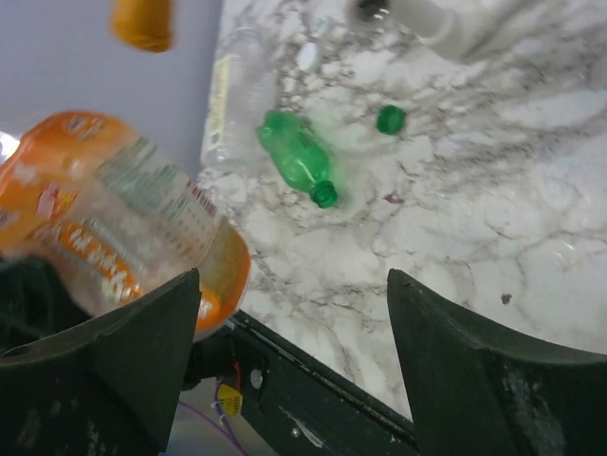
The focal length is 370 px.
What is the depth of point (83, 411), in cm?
7.3
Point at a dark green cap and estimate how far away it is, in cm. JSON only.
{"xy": [391, 118], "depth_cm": 39.0}
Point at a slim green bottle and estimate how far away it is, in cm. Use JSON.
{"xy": [302, 161], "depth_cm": 44.0}
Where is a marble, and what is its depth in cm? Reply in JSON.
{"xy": [481, 201], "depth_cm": 32.0}
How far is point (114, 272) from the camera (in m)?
0.209
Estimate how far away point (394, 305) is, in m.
0.135
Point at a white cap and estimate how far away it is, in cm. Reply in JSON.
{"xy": [310, 52], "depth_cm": 50.9}
